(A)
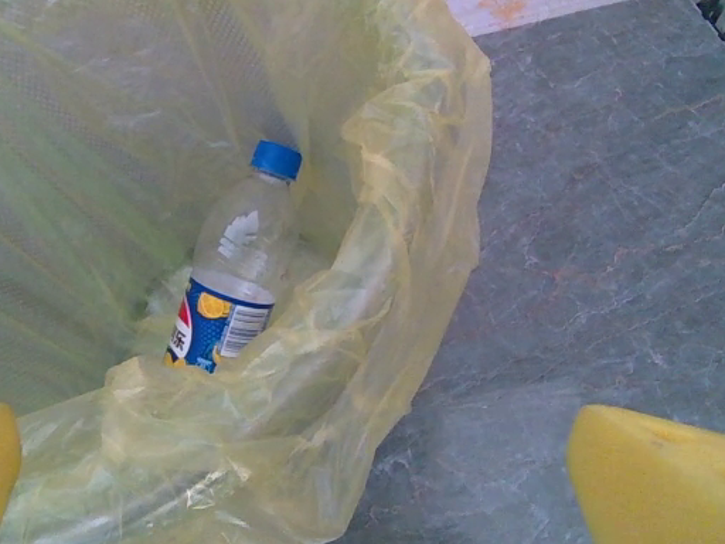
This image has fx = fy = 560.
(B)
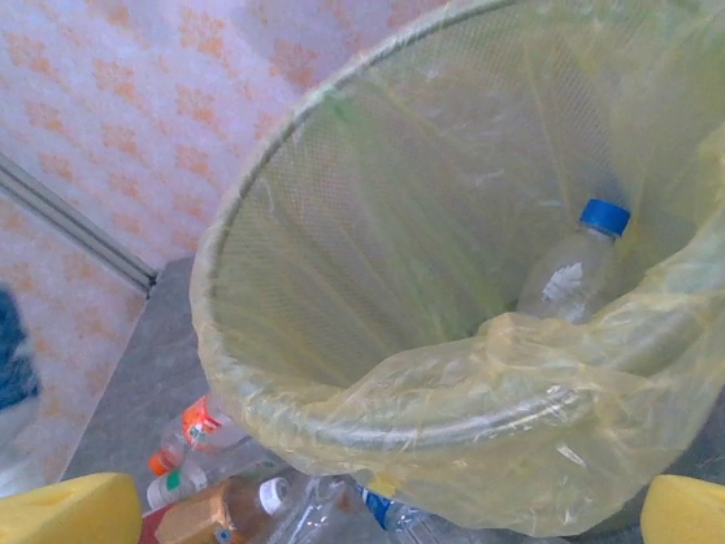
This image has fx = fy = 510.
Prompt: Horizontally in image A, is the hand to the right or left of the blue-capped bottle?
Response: right

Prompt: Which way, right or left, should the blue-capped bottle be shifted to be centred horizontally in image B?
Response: left

